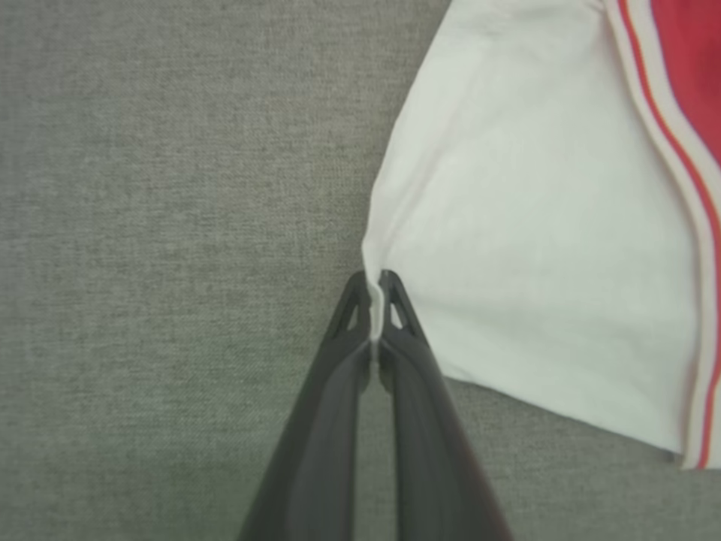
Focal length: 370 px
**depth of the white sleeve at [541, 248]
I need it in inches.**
Its depth is about 4.4 in.

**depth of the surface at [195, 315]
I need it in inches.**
Its depth is about 4.3 in.

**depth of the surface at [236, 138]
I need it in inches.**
Its depth is about 4.5 in.

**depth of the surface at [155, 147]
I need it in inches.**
Its depth is about 4.4 in.

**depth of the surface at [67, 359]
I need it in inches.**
Its depth is about 4.2 in.

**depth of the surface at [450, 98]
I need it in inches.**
Its depth is about 4.6 in.

